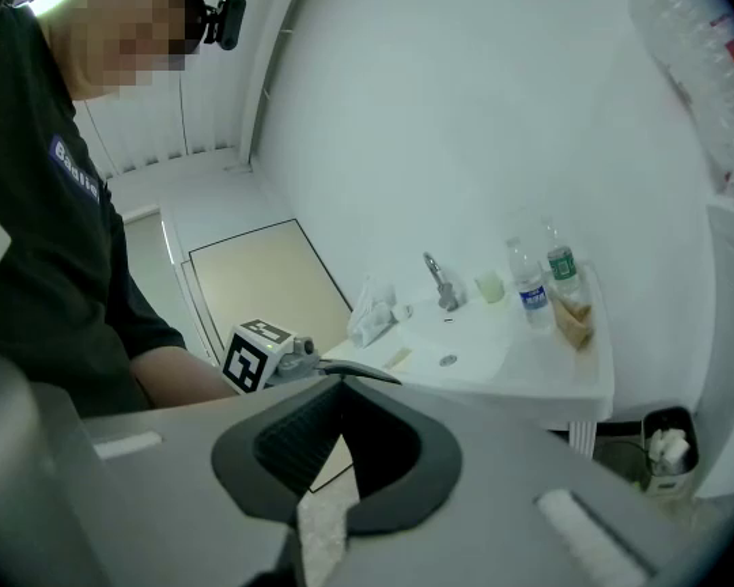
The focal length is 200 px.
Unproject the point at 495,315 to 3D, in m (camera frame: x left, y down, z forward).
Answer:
(-0.430, 0.080, 0.640)

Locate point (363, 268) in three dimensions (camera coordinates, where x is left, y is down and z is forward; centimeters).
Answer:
(2.0, -15.4, 125.4)

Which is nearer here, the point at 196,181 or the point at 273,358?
the point at 273,358

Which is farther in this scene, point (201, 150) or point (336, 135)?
point (201, 150)

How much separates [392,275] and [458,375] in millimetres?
607

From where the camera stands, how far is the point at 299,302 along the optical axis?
4.693 feet

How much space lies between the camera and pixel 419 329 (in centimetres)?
94.0

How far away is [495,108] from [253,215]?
6.543 ft

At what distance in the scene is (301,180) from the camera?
134.9cm

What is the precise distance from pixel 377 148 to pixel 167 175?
214.5cm

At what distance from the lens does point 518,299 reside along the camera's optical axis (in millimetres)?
607

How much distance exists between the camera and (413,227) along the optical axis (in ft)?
2.86

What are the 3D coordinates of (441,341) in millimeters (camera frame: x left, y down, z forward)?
(-307, 201, 831)

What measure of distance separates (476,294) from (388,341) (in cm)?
45.1

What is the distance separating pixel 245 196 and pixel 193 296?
112.2cm

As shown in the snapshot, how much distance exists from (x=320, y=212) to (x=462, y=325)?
3.744 feet

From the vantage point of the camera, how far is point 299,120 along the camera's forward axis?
106.1 cm

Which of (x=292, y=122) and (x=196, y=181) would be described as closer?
(x=292, y=122)

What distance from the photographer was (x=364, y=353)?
912mm

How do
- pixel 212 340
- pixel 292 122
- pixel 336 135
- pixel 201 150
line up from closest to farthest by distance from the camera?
pixel 336 135
pixel 292 122
pixel 212 340
pixel 201 150

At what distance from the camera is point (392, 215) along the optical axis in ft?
3.04

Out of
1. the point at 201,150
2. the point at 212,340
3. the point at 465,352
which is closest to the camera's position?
the point at 465,352

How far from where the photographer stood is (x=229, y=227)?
5.239 feet
